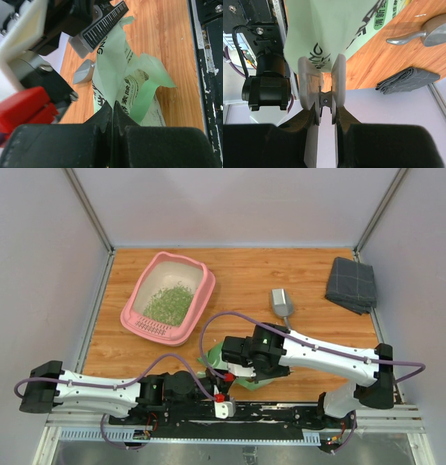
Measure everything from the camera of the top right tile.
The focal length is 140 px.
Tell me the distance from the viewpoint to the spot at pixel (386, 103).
approx. 672 mm
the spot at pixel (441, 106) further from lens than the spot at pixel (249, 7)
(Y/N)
Y
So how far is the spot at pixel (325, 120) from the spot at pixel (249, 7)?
approx. 470 mm
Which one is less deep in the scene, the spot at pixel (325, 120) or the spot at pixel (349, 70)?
the spot at pixel (349, 70)
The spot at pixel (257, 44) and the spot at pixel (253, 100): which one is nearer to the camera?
the spot at pixel (253, 100)
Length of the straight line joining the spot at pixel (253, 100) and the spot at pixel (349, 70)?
approx. 318 mm
